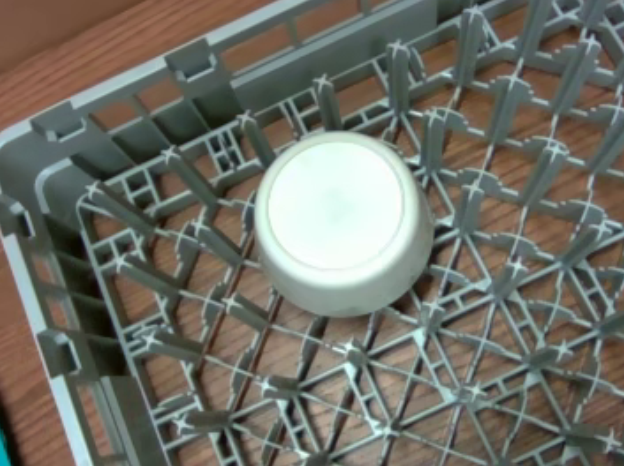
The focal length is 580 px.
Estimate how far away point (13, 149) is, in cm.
36.8
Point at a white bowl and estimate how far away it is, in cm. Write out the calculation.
Pixel: (343, 217)
Edge pixels: (343, 133), (343, 315)
Size in pixels = 315 − 133 = 182 px
Real size ≈ 11.0 cm
Distance = focal length × real size / size in pixels = 580 × 11.0 / 182 = 35.1 cm
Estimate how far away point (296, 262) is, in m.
0.33
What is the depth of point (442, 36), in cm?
44.1
